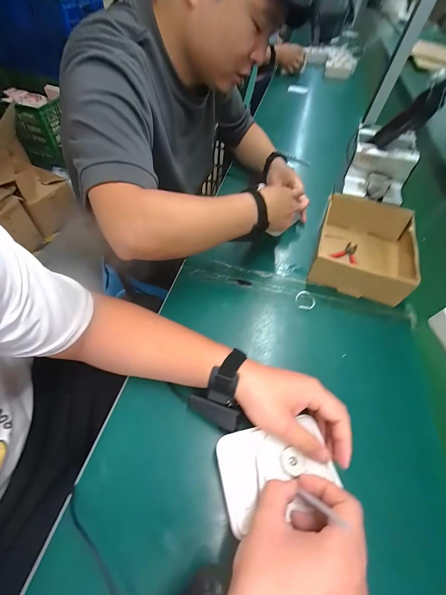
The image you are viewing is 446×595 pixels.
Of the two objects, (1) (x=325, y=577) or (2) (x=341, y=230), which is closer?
(1) (x=325, y=577)

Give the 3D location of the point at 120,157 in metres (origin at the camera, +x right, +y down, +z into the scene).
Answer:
(-0.139, -0.190, 0.355)

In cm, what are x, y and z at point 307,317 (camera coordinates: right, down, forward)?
(15.1, 3.5, 46.6)

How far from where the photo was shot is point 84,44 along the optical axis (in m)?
0.373

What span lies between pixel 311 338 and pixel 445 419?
0.224m

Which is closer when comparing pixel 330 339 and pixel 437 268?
pixel 330 339

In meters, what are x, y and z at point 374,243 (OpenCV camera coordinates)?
(0.339, -0.122, 0.585)

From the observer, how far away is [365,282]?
1.529ft

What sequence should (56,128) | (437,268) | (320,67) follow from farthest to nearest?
(56,128), (320,67), (437,268)

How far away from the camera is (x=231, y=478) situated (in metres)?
0.296

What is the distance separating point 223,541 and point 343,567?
0.505ft

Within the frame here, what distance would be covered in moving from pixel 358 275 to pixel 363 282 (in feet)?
0.060

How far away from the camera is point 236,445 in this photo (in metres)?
0.312

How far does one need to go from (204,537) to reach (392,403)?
1.109ft

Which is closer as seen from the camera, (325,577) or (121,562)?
(325,577)

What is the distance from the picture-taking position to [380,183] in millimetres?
553

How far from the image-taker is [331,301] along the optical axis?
1.594 ft

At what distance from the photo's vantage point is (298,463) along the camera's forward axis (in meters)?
0.300

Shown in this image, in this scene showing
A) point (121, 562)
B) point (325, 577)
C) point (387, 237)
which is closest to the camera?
point (325, 577)

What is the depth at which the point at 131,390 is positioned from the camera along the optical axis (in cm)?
36.9

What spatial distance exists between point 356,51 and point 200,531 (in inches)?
74.48

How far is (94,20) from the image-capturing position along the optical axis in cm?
39.2

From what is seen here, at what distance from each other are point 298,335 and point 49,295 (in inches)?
14.55
